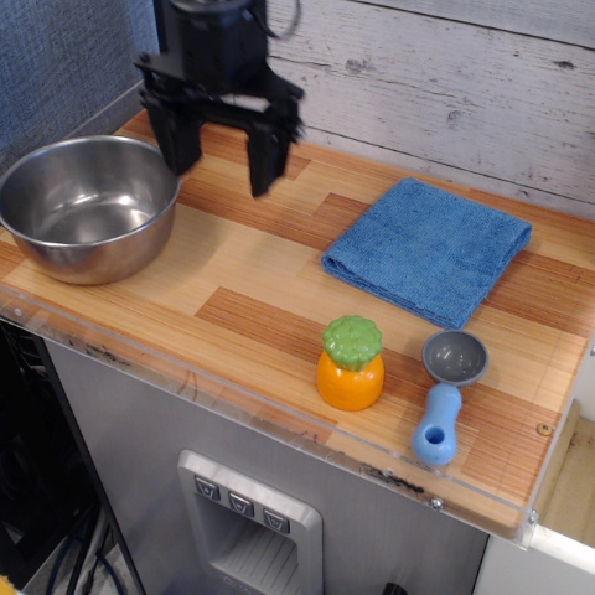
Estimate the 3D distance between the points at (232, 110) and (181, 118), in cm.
3.9
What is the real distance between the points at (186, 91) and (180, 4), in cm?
7.2
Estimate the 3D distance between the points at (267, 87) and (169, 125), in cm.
6.7
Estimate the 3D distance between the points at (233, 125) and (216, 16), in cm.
6.7
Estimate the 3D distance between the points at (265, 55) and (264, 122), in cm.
4.9
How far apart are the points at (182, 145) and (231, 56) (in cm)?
7.7
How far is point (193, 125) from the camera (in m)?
0.455
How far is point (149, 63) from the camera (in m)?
0.422
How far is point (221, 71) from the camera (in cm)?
39.4
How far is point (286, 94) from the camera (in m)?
0.394
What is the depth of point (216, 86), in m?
0.401
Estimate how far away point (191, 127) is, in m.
0.453
